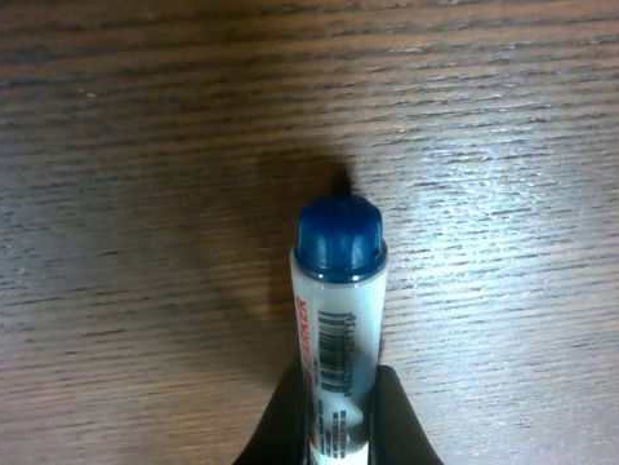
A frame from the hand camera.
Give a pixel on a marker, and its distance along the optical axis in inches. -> 338,317, 2.6 inches
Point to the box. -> No box visible.
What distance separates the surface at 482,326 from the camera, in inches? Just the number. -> 3.6
